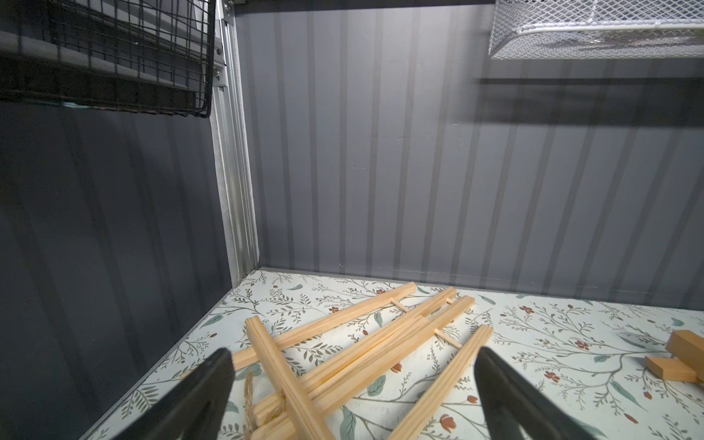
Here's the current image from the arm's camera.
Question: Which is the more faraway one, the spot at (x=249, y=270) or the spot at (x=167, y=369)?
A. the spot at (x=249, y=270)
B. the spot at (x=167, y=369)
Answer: A.

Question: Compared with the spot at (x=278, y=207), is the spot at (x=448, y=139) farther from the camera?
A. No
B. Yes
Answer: A.

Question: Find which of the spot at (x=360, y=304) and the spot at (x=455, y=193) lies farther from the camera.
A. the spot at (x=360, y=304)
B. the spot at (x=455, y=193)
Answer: B.

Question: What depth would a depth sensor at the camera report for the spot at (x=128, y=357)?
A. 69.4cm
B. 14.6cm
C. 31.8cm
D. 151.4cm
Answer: C.

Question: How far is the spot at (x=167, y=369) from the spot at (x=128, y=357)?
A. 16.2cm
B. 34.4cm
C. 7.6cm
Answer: C.

